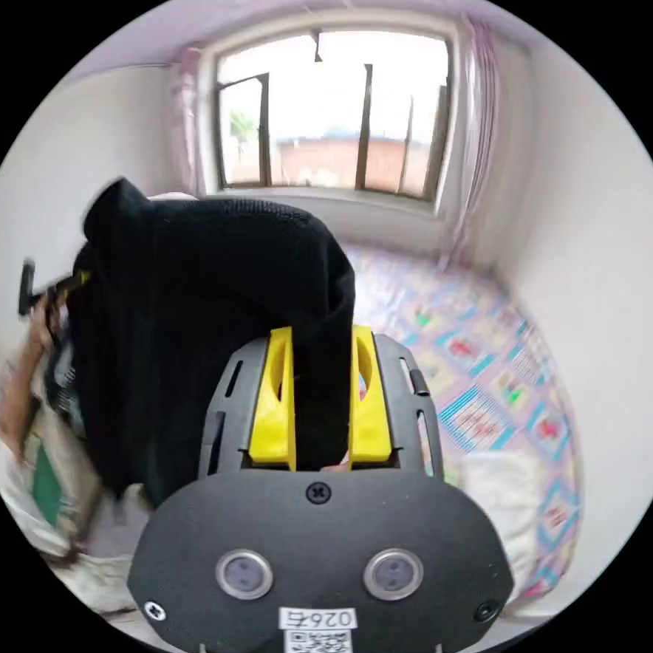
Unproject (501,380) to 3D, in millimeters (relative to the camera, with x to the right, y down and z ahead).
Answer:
(858, 253, 784)

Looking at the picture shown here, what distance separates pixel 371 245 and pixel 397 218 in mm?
345

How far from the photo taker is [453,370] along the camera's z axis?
0.843 metres

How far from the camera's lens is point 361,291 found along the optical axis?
1264 millimetres

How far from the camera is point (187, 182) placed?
168.4cm

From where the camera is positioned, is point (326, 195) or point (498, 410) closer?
point (498, 410)

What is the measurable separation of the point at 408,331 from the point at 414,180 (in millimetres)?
1469

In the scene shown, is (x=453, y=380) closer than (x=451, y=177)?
Yes

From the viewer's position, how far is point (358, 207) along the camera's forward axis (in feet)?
5.377

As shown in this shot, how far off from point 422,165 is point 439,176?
18.1 centimetres

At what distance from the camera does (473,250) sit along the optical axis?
1.564m

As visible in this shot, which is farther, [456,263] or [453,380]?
[456,263]

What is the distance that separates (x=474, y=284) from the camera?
1.444 meters

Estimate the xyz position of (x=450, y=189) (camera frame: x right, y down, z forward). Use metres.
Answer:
(1.006, -1.126, 1.317)

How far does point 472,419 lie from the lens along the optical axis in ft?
2.177

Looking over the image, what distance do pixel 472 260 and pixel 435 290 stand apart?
0.783m

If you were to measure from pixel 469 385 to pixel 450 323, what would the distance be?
1.389ft

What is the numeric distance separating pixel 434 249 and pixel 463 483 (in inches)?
70.65

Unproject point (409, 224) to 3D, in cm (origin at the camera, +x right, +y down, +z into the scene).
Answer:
(72.1, -89.5, 161.6)

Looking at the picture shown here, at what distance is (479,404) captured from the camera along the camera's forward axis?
2.323 feet

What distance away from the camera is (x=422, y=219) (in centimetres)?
155.5
